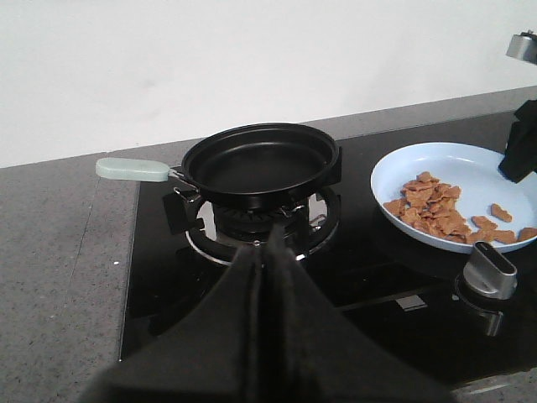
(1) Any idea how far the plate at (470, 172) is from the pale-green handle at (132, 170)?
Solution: 15.4 inches
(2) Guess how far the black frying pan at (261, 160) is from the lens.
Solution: About 19.0 inches from the camera.
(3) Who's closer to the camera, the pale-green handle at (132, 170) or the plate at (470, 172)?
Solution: Should be the pale-green handle.
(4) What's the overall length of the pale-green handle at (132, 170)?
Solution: Somewhere around 2.5 inches.
